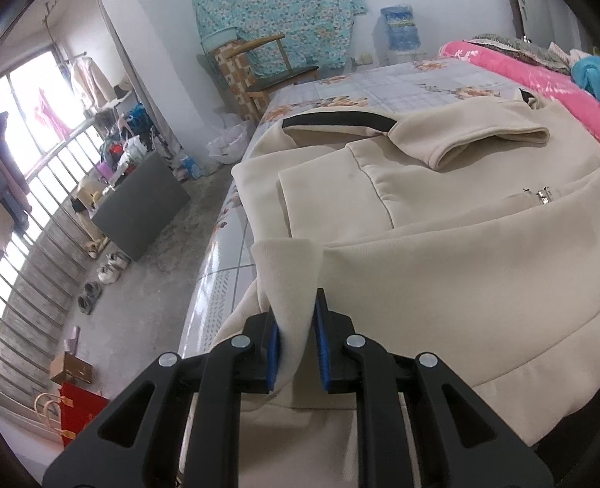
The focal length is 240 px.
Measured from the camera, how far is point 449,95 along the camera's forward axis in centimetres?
28.5

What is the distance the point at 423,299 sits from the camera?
0.347 feet

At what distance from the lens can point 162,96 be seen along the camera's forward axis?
1.214 meters

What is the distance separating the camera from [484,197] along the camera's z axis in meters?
0.130

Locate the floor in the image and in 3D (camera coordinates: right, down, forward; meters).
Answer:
[141,294], at (-0.789, 0.257, 0.980)

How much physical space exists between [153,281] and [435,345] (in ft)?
4.017

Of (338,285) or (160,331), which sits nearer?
(338,285)

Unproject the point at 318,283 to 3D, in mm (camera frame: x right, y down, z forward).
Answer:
(10, 21, 125)

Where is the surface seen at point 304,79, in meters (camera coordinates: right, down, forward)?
(0.026, -0.962, 1.156)

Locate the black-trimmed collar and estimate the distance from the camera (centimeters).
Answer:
[335,122], 21.0 centimeters

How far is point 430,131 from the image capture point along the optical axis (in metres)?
0.168

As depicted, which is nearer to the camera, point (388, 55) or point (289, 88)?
point (289, 88)

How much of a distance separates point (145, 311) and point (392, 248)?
1136 mm

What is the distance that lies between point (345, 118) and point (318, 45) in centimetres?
186.7

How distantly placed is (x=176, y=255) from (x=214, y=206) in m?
0.341

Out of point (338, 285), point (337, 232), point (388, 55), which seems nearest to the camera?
point (338, 285)

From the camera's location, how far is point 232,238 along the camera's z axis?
8.24 inches

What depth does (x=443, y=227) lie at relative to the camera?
0.118 metres

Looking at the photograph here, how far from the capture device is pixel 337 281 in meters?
0.124
